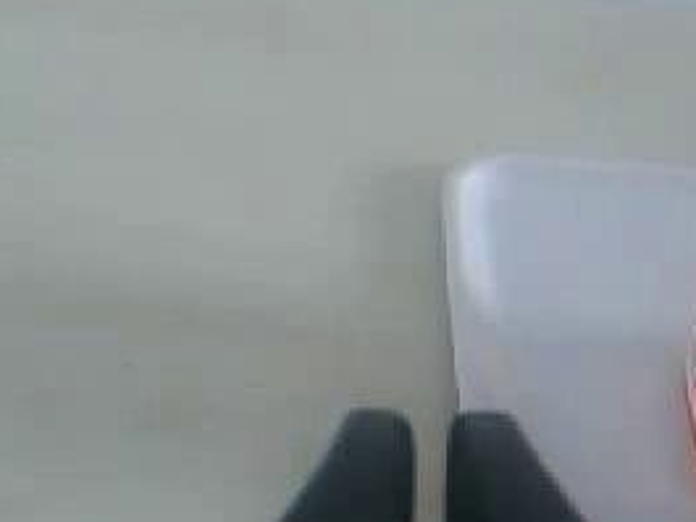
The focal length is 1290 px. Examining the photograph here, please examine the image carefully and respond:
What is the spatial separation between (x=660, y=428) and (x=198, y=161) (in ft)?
0.68

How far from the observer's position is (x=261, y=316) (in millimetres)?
430

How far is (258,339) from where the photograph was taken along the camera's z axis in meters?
0.42

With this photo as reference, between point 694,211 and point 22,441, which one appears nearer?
point 22,441

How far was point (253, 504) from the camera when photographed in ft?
1.19

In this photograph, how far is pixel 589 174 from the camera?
51.1 centimetres

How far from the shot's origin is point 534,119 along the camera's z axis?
1.816ft

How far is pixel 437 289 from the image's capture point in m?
0.45

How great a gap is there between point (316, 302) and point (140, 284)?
5.9 centimetres

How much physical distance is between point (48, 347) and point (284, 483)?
9.2 cm

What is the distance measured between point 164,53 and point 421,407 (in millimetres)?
244

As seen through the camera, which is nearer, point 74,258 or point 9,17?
point 74,258

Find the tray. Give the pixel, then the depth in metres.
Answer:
[573,289], 0.454 metres

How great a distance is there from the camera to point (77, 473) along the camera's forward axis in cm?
36.8

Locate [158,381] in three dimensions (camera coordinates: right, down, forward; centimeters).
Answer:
(-5.7, 3.6, 40.1)

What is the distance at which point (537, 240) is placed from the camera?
0.48 m

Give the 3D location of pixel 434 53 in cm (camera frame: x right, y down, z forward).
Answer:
(4.0, -9.7, 59.7)
